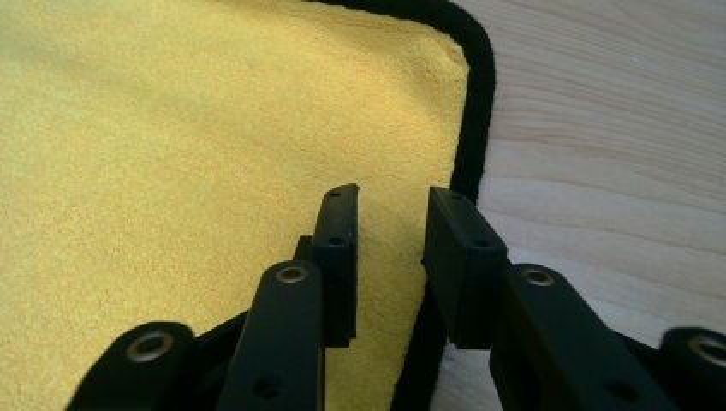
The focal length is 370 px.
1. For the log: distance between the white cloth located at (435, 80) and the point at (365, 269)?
Not in view.
2. The point at (23, 115) to the point at (124, 298), how far?
8.0 cm.
3. From this vantage point, how far off is the point at (26, 235)?
11.1 cm.
